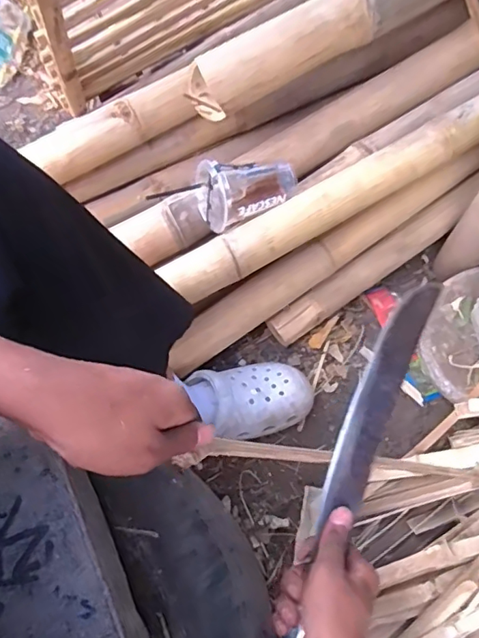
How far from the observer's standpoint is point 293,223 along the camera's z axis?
732mm

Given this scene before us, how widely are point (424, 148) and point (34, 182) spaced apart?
54.0 cm

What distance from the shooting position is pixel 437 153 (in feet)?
2.501

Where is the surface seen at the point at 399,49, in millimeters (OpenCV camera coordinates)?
(256, -420, 901)

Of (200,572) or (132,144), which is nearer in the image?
(200,572)

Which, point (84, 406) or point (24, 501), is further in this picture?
point (24, 501)

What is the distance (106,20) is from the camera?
75.1 cm

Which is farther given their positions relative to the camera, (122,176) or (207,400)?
(122,176)

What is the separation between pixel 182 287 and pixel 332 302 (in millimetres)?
255

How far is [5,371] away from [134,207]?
0.602 metres

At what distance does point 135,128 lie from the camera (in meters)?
0.793

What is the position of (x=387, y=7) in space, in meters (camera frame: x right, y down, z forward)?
(0.205, -0.421, 0.789)

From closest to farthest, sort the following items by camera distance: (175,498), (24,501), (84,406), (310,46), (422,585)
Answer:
(84,406)
(24,501)
(175,498)
(422,585)
(310,46)

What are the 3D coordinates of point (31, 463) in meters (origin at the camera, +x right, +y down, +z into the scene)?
(-0.206, 0.144, 0.502)

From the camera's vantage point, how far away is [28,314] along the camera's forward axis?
1.349ft

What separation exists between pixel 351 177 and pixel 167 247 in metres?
0.276

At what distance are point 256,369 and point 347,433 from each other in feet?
1.120

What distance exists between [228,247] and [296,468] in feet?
1.097

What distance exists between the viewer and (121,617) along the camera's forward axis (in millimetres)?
439

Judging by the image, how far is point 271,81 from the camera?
29.88 inches

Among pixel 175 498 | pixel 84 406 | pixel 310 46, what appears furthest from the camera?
pixel 310 46

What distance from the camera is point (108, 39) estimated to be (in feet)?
2.627

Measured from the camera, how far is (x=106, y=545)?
1.648ft
